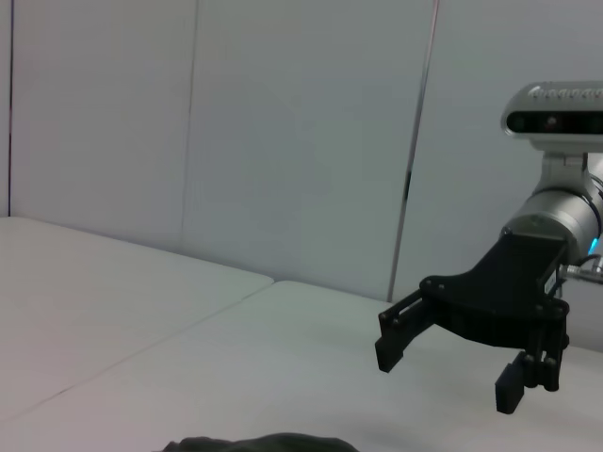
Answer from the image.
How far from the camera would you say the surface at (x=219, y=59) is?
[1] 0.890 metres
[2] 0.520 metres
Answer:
1
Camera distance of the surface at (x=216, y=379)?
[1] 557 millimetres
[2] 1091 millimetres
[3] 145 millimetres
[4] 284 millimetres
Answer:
1
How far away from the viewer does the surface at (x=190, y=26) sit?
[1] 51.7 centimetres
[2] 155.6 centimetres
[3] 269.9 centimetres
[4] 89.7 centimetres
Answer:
4
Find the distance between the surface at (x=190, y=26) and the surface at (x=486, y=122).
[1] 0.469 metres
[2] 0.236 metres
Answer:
1
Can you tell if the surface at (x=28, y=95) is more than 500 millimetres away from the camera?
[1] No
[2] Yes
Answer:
2
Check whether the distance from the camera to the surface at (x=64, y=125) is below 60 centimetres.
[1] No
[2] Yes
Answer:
1
